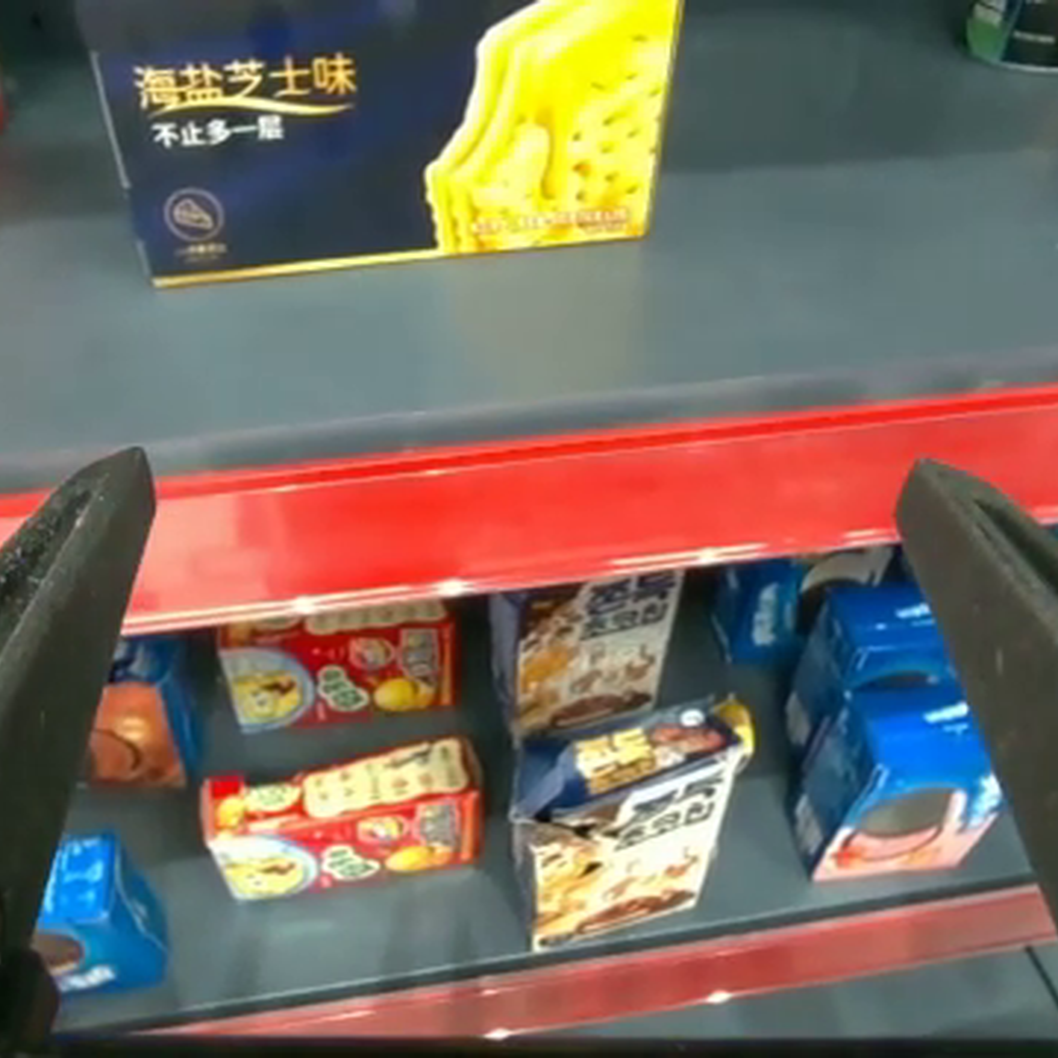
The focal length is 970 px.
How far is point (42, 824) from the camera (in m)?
0.091
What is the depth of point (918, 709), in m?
0.504
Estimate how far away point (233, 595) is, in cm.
24.1
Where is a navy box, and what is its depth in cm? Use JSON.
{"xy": [389, 133], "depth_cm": 26.4}
